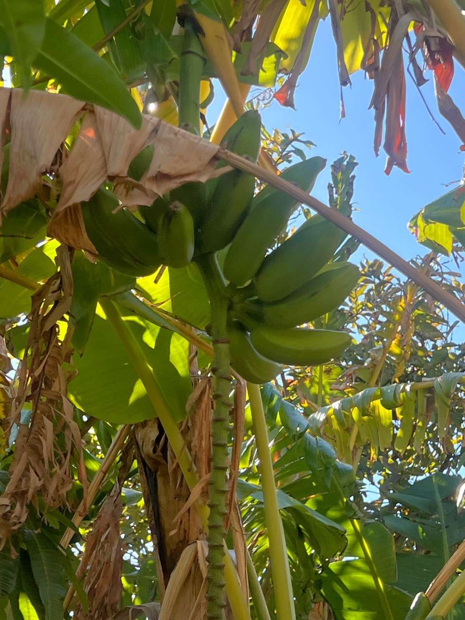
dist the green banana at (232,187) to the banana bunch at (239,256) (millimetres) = 76
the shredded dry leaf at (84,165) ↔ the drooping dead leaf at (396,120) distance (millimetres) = 563
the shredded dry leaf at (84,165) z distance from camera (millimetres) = 808
